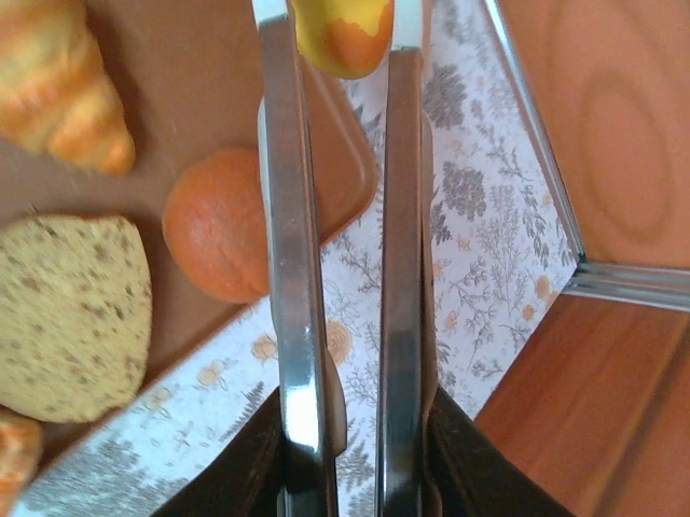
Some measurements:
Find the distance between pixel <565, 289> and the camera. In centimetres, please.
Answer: ~58.5 cm.
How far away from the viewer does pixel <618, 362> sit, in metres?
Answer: ~0.483 m.
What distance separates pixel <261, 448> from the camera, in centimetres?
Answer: ~6.8 cm.
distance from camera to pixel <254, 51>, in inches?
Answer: ~11.0 in.
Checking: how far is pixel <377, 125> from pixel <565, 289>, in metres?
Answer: ~0.397 m.
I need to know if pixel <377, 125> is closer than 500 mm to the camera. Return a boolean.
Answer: True
